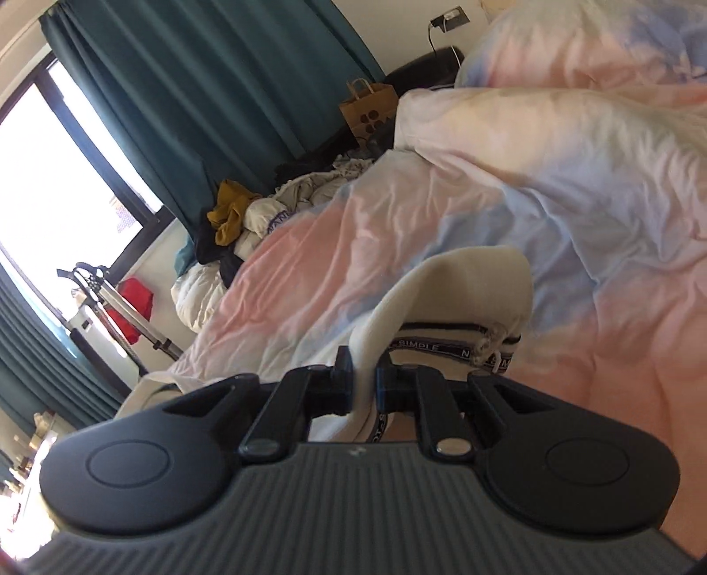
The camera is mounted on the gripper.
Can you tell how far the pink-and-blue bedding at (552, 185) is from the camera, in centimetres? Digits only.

35.6

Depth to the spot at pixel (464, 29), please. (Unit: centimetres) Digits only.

106.0

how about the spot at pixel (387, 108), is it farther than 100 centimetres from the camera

yes

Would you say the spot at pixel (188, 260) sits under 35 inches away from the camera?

no

